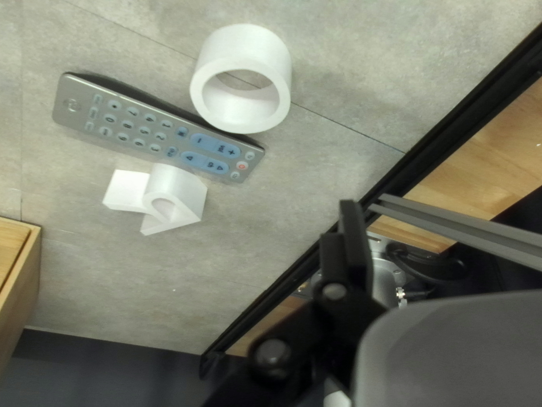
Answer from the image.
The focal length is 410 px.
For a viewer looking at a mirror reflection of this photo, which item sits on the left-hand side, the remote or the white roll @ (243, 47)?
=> The white roll
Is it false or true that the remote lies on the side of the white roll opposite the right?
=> True
